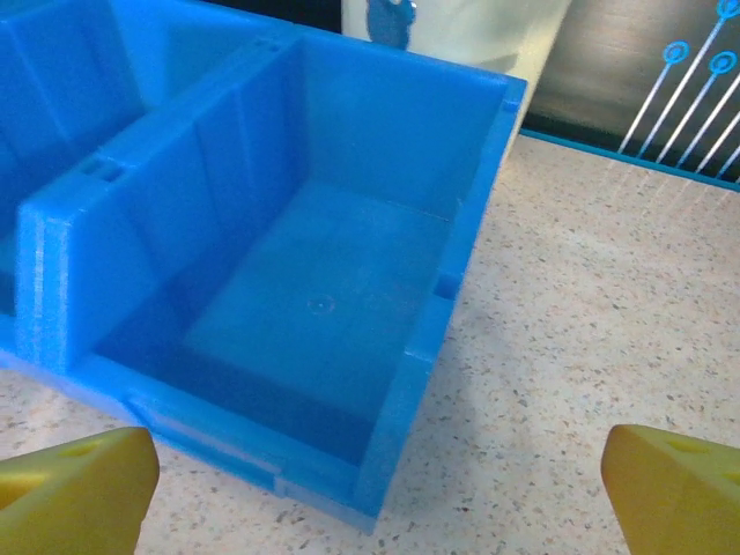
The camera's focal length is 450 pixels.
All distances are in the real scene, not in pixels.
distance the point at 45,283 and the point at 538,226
31.3 cm
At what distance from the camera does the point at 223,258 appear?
27.7 cm
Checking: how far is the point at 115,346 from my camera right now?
21.0 cm
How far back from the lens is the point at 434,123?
28.6 cm
